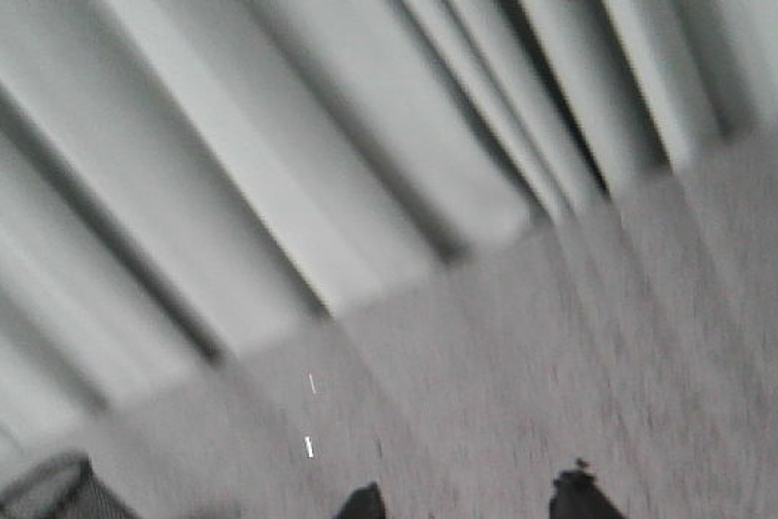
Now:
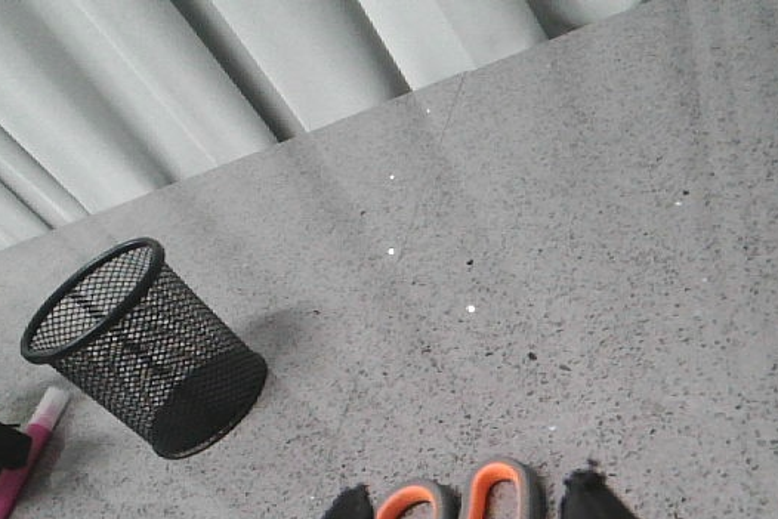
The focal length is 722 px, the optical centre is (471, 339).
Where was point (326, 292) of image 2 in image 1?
[248, 489]
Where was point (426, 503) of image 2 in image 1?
out of view
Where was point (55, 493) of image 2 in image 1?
out of view
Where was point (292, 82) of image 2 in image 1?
[222, 308]
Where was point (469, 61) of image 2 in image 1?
[378, 281]
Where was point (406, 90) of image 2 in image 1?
[321, 305]
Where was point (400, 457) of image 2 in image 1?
out of view
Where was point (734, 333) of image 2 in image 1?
hidden
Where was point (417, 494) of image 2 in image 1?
out of view
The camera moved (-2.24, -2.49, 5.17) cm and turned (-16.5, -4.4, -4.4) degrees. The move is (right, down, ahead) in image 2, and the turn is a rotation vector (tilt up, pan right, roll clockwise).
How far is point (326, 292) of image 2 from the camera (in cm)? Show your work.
In image 1: (248, 489)
Lens distortion: small
Corrected for the turn = (248, 489) rotated by (16.5, 4.4, 4.4) degrees = (308, 263)
Shift in y = 263 - 292 = -29 px
Pixels from centre = 263 - 339 = -76 px
Depth = (focal length * move down - pixels from centre * move ahead) / shift = (722 * (-2.49) - (-76) * 5.17) / (-29) = (-1797.78 - (-392.92)) / (-29) = -1404.86 / (-29) = 48.4 cm
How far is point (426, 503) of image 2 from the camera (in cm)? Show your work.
In image 1: out of view, so can't triangulate
Depth by eye: about 31.6 cm
